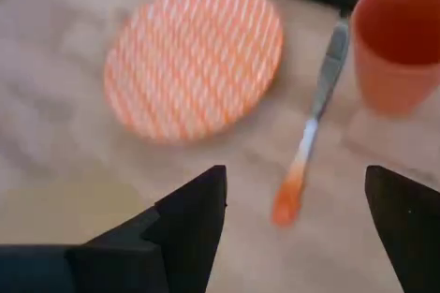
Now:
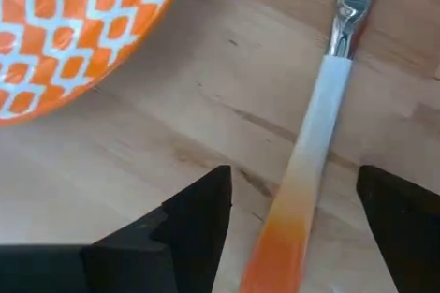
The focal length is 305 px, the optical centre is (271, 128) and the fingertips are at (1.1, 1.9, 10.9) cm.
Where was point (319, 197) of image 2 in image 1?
[305, 172]
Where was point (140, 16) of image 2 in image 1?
[245, 107]
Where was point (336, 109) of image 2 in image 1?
[313, 136]
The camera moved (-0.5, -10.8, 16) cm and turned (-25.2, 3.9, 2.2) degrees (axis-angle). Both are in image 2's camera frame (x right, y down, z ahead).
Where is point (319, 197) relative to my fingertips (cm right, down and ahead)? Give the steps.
In image 1: (305, 172)
Lens distortion: small
With the camera's turn undone = (305, 172) rotated by (25.2, -3.9, -2.2) degrees = (284, 34)
Parallax in y = 34 - 197 = -163 px
Pixels from centre = 34 - 128 = -94 px
Depth = (focal length * move down - pixels from centre * move ahead) / parallax = (305 * (-10.8) - (-94) * 16) / (-163) = (-3294 - (-1504)) / (-163) = -1790 / (-163) = 11.0 cm
Right of the camera = (x - centre x) * depth / focal length = (319 - 271) * 11.0 / 305 = 1.7 cm
Down from the camera = (y - centre y) * depth / focal length = (197 - 128) * 11.0 / 305 = 2.5 cm
Offset = (right, down, depth) - fingertips = (1.7, 2.5, 11.0) - (1.1, 1.9, 10.9) = (0.6, 0.6, 0.1) cm
Between the fingers? yes
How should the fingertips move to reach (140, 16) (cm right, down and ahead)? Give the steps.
In image 1: (245, 107)
Lens distortion: small
With the camera's turn undone = (245, 107) rotated by (25.2, -3.9, -2.2) degrees = (215, -41)
Parallax in x = 215 - 140 = 75 px
Pixels from centre = 215 - 271 = -56 px
Depth = (focal length * move right - pixels from centre * move ahead) / parallax = (305 * (-0.5) - (-56) * 16) / 75 = (-152.5 - (-896)) / 75 = 743.5 / 75 = 9.9 cm
Right of the camera = (x - centre x) * depth / focal length = (140 - 271) * 9.9 / 305 = -4.3 cm
Down from the camera = (y - centre y) * depth / focal length = (16 - 128) * 9.9 / 305 = -3.6 cm
Offset = (right, down, depth) - fingertips = (-4.3, -3.6, 9.9) - (1.1, 1.9, 10.9) = (-5.4, -5.5, -1.0) cm
Between the fingers? no
